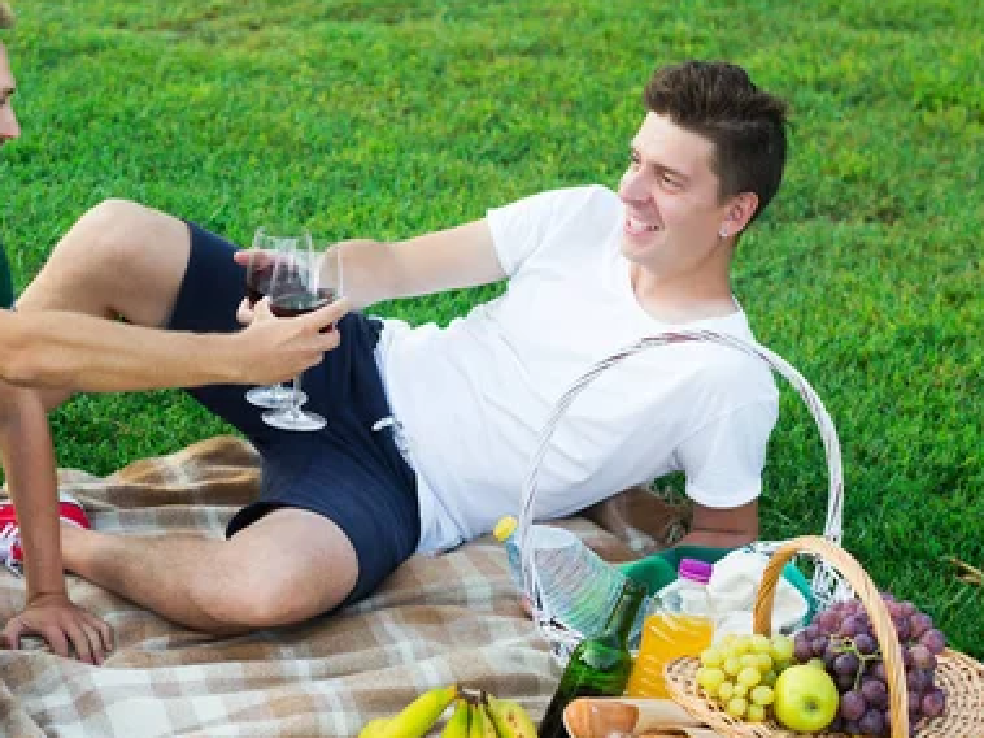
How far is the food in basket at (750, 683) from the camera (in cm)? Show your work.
Edge pixels: (698, 660), (794, 660)
Real size ≈ 19.7 cm
Size in pixels = 794 - 698 = 96 px
Focal length ≈ 1900 px
Depth = focal length * real size / size in pixels = 1900 * 19.7 / 96 = 389.9 cm
